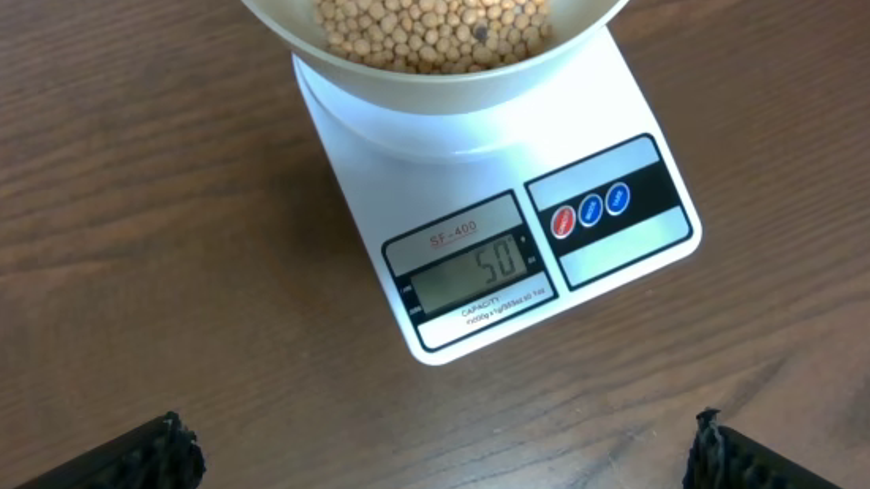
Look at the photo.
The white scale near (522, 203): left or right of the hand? right
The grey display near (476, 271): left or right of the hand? right
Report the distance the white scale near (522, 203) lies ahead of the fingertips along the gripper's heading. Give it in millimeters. roughly 163 mm
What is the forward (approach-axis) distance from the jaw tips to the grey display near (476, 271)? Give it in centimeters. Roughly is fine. roughly 15 cm
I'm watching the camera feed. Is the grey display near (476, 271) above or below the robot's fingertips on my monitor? above
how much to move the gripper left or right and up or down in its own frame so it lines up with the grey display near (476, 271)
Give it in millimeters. right 14 mm; down 33 mm
